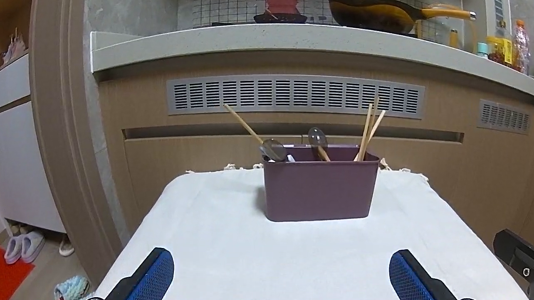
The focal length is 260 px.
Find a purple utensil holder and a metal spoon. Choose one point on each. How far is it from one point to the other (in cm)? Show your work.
Purple utensil holder: pixel (310, 188), depth: about 39.5 cm
Metal spoon: pixel (271, 148), depth: about 38.2 cm
Gap across the image: about 8.5 cm
Depth gap = 39.5 - 38.2 = 1.3 cm
Distance = sqrt(gap across the image^2 + depth gap^2) = sqrt(8.5^2 + 1.3^2) = 8.6 cm
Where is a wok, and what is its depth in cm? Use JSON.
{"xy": [354, 11], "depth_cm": 63.4}
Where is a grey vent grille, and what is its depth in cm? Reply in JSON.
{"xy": [245, 92], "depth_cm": 52.2}
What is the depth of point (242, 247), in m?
0.355
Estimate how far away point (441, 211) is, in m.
0.434
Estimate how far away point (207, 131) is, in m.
0.564
